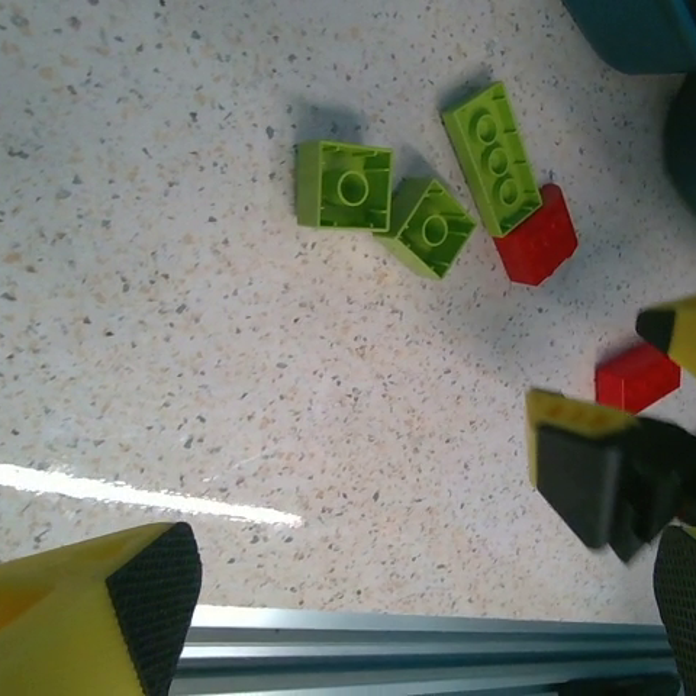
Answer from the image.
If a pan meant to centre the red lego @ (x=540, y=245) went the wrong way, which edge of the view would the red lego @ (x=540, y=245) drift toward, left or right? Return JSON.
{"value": "right"}

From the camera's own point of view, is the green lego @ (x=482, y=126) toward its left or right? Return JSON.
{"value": "right"}

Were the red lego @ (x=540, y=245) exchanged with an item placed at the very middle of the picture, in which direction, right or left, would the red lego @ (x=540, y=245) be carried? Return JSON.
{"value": "left"}

